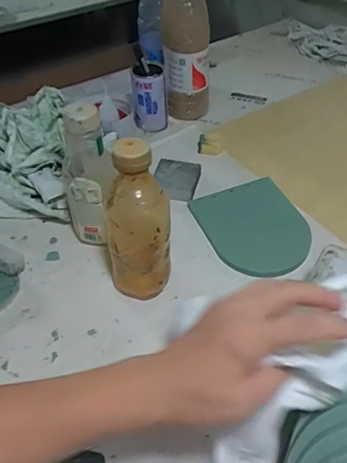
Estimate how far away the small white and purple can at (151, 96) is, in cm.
83.2
